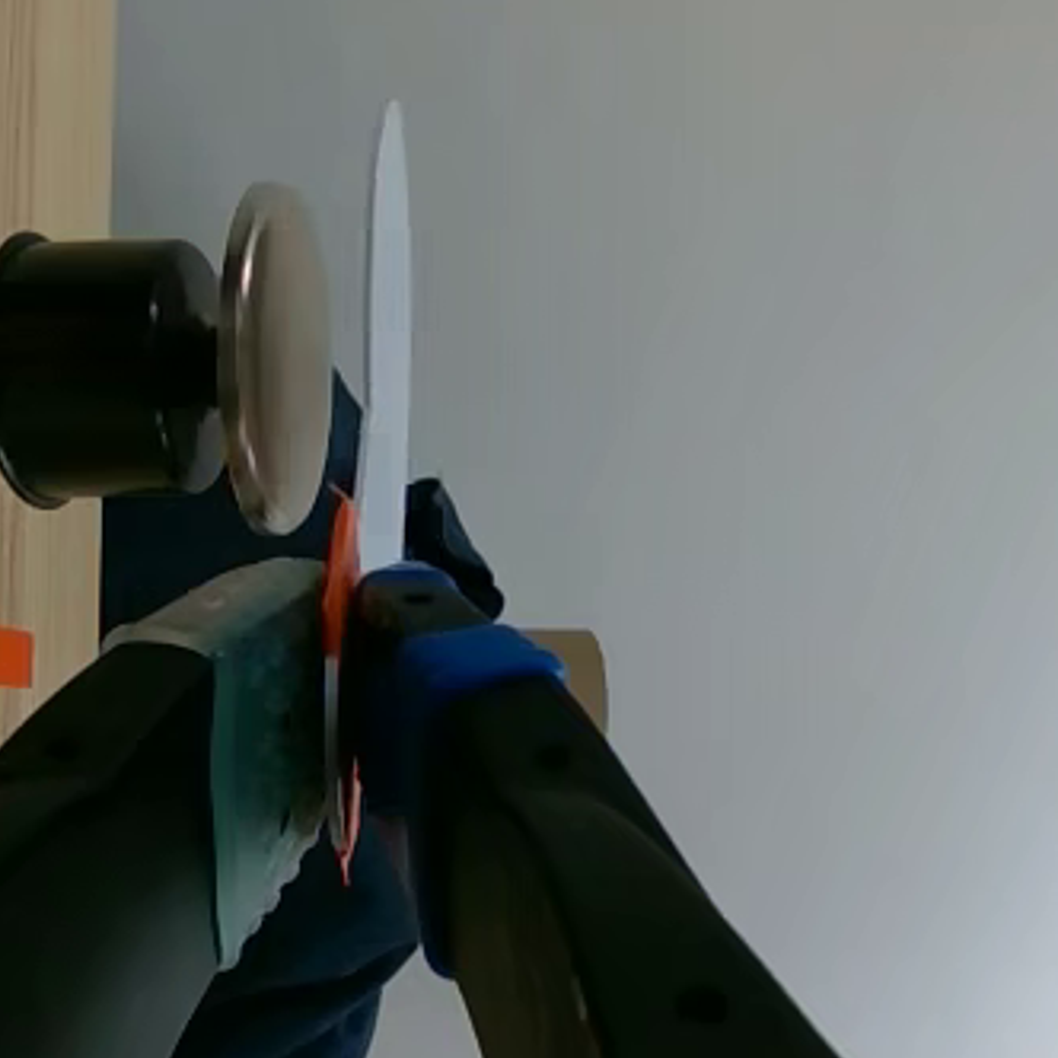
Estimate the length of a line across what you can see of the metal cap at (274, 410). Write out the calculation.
True size ≈ 4.7 cm
Edge pixels: (274, 186), (274, 533)
Size in pixels = 533 - 186 = 347 px
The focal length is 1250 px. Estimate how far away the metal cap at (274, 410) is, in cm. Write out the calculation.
Distance from the camera = focal length * true size / size in pixels = 1250 * 4.7 / 347 = 16.9 cm
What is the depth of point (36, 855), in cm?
7.5
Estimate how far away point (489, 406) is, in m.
1.011
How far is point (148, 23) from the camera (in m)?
0.843
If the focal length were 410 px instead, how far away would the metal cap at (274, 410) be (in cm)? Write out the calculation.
Distance from the camera = focal length * true size / size in pixels = 410 * 4.7 / 347 = 5.6 cm
